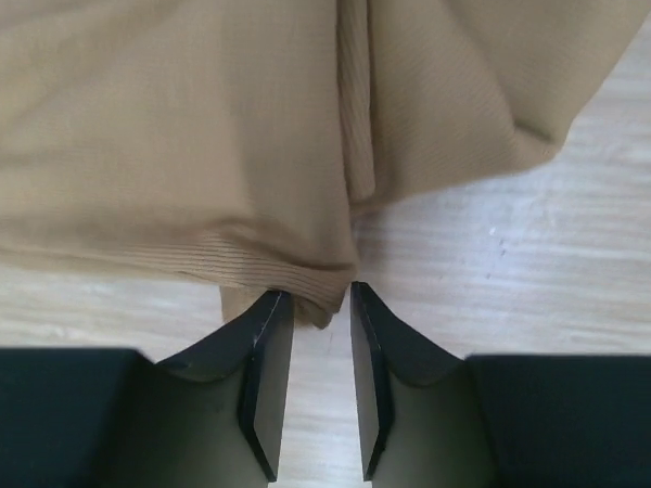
Seen from the camera, point (160, 58) lies at a depth of 13 cm.
Seen from the camera, point (277, 392) lies at a depth of 10 cm.
Seen from the camera, point (322, 424) lies at a depth of 19 cm.
Seen from the camera, point (163, 212) lies at a depth of 15 cm.
